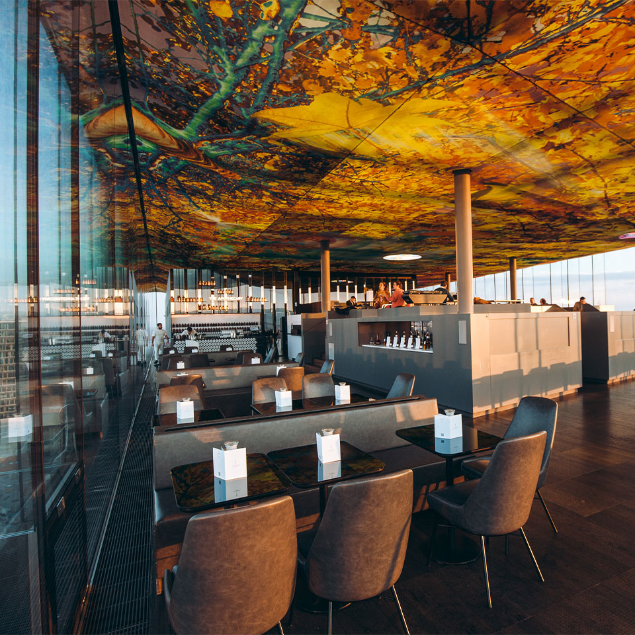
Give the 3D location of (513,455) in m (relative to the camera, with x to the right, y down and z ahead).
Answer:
(1.00, 0.70, 1.88)

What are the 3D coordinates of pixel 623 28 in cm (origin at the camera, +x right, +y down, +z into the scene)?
(260, -246, 312)

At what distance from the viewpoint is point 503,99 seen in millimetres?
4168

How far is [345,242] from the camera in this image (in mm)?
11734

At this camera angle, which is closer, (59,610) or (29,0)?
(29,0)

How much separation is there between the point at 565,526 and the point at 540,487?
23.6 inches

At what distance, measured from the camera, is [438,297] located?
9.25m

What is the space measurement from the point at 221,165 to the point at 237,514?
18.6ft

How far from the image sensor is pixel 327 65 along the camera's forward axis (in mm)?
3564

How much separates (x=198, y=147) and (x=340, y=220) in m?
4.50

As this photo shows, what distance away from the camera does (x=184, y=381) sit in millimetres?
4793

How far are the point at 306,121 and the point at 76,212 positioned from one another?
331 cm

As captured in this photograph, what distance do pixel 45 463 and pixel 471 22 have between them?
13.4ft

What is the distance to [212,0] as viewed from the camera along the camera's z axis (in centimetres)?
286

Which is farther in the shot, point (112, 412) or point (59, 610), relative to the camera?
point (112, 412)

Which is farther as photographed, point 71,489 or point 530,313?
point 530,313

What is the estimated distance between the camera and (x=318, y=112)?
4.36 meters

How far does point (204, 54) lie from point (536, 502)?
493 centimetres

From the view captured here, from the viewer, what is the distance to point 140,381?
8562 millimetres

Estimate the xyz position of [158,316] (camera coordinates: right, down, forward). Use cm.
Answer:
(-850, -5, 1962)

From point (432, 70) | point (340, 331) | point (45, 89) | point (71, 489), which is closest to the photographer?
point (45, 89)

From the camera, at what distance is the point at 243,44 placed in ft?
10.9

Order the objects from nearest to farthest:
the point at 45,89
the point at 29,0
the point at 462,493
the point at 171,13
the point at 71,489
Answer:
the point at 29,0 → the point at 45,89 → the point at 71,489 → the point at 462,493 → the point at 171,13
